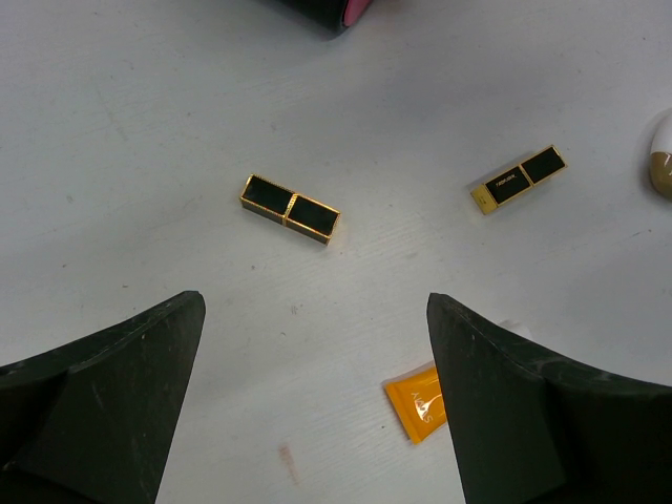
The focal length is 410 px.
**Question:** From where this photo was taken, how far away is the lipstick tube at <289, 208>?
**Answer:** 12.0 in

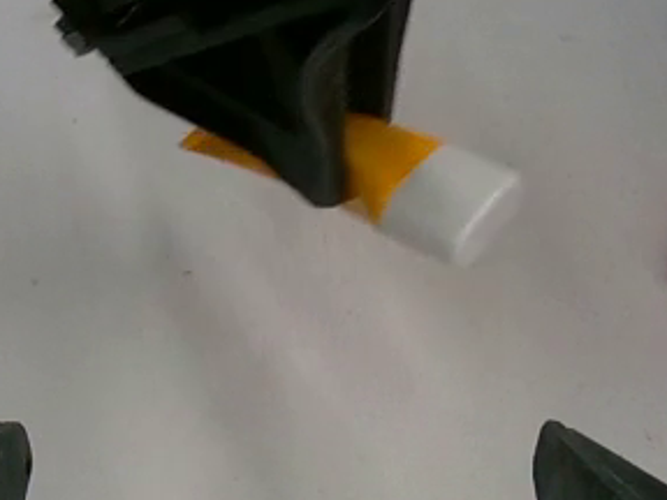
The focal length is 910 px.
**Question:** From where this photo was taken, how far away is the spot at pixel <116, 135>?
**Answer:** 17.1 in

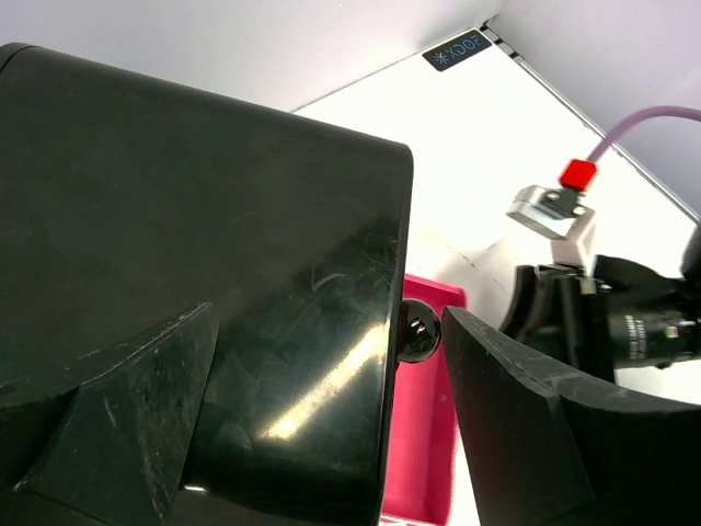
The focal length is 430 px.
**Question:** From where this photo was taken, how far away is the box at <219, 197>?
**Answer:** 6.9 in

